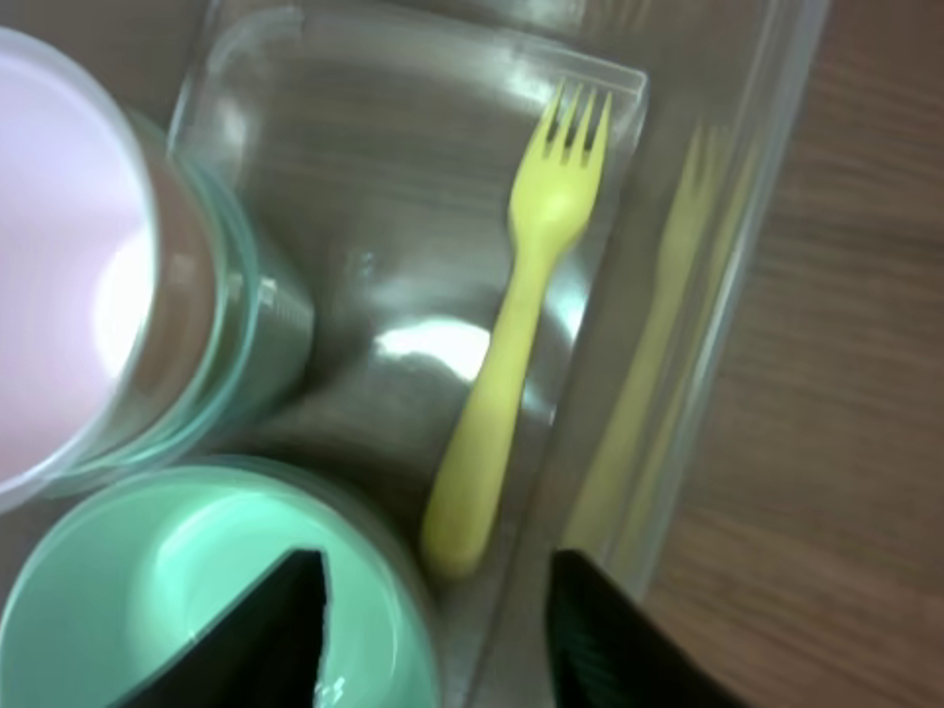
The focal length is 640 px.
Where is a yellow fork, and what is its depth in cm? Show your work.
Location: (559, 170)
Opposite edges: (439, 574), (579, 107)
Apparent span = √((579 - 439)² + (574 - 107)²) = 488 px
Actual span ≈ 16.3 cm
Distance = focal length × actual span / apparent span = 640 × 16.3 / 488 = 21.4 cm
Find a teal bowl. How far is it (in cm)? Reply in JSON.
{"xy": [166, 543], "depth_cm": 20.5}
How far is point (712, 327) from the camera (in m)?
0.21
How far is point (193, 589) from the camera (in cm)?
21.1
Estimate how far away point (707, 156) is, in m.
0.21
